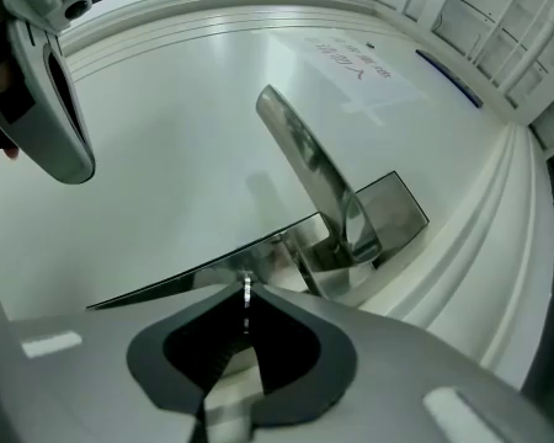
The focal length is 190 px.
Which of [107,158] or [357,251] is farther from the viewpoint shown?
[107,158]

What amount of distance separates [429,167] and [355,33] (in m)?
0.496

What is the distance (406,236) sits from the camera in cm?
17.4

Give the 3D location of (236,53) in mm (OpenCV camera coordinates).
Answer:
(-65, -297, 245)

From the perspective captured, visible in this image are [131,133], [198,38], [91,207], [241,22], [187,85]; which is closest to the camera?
[91,207]

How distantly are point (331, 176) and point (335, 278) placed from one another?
0.276 feet

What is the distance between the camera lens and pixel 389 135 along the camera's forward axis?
222mm

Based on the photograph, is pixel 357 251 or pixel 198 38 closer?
pixel 357 251

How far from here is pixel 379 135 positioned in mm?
218

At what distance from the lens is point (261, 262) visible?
5.69 inches

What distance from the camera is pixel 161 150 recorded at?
166 millimetres

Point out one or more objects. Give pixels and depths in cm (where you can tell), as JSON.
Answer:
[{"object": "lock plate", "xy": [275, 247], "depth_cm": 15.0}, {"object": "door handle", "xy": [307, 165], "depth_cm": 10.8}, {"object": "thin key", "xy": [248, 284]}]

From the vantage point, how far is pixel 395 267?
0.161m

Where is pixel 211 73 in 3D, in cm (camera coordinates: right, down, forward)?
(-9.8, -22.5, 21.8)

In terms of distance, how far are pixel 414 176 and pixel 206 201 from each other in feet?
0.803

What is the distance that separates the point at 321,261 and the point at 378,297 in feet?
0.195

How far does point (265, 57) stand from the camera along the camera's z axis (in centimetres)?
24.9

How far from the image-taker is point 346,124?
0.215m
